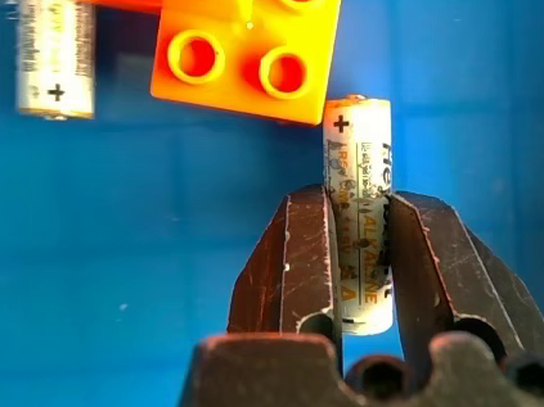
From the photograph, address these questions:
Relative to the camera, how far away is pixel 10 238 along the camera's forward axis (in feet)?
0.412

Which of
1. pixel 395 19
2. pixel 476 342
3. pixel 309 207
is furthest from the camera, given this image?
pixel 395 19

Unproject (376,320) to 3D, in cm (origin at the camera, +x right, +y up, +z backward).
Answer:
(2.2, -2.4, -10.4)

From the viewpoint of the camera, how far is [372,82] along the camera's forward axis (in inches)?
4.54

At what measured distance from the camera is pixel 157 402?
0.131 meters

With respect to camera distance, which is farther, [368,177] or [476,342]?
[368,177]

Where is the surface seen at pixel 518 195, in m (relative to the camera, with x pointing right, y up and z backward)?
(0.060, 0.002, -0.118)

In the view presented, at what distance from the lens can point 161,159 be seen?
0.121 metres

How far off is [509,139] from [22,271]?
12.1cm

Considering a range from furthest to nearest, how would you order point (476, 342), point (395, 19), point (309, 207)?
point (395, 19), point (309, 207), point (476, 342)

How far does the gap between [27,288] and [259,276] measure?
0.079 meters

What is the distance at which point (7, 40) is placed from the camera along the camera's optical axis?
118 mm

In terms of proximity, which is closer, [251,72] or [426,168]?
[251,72]

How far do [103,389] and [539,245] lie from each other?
0.114m

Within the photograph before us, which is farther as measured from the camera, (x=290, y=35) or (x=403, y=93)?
(x=403, y=93)

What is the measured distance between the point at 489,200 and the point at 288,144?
0.165ft

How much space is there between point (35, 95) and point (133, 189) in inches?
1.16

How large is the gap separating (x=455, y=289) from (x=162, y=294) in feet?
0.258

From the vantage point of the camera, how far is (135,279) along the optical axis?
12.6 cm

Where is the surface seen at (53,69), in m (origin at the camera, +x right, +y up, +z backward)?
(-0.043, 0.026, -0.103)

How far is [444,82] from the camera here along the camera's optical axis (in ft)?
0.378

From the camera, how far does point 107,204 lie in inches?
4.85

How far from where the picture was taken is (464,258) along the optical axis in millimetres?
74
